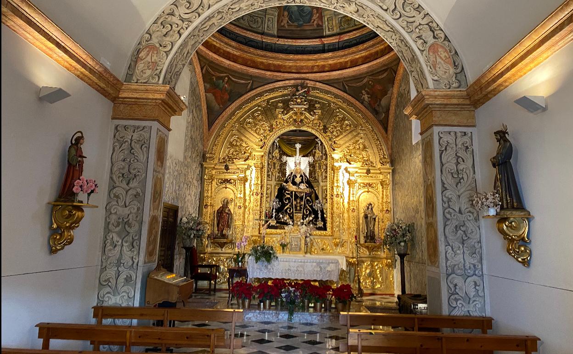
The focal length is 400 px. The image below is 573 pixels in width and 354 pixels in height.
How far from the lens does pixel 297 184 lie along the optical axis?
42.0ft

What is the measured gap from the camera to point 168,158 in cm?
955

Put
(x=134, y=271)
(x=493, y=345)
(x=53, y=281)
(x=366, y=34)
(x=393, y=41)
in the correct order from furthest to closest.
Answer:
(x=366, y=34)
(x=393, y=41)
(x=134, y=271)
(x=53, y=281)
(x=493, y=345)

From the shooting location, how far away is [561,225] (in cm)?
421

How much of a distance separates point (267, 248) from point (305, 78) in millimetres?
6143

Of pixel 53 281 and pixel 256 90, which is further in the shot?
pixel 256 90

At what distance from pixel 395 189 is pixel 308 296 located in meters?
5.46

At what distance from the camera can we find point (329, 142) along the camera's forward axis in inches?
512

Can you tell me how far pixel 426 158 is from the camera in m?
6.45

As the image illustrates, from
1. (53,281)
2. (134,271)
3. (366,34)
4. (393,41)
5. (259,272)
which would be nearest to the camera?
(53,281)

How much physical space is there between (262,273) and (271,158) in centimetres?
453

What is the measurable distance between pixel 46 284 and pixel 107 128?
2407mm

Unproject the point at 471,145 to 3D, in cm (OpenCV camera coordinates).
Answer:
(281, -48, 603)

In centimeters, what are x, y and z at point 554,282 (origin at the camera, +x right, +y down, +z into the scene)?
(287, 113, 427)

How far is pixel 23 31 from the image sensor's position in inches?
166

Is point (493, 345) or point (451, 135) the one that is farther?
point (451, 135)

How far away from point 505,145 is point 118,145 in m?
5.38

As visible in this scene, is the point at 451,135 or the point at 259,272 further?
the point at 259,272

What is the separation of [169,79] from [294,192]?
7027 millimetres

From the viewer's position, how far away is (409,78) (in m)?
10.9

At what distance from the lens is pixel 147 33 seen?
20.7ft

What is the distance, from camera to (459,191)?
19.3ft

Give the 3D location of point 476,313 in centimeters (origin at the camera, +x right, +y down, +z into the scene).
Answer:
(266, 191, 558)
